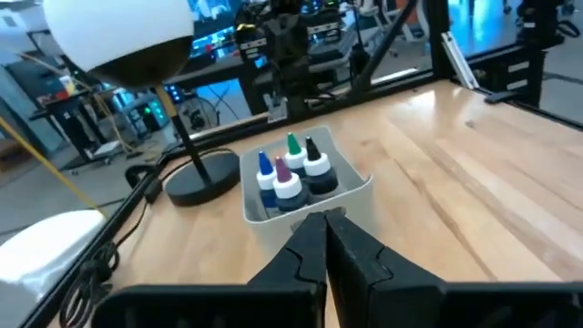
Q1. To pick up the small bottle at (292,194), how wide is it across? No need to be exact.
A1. Maybe 3 cm.

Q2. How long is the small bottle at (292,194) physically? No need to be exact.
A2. Around 6 cm long.

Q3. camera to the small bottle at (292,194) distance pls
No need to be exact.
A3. 30 cm from the camera.

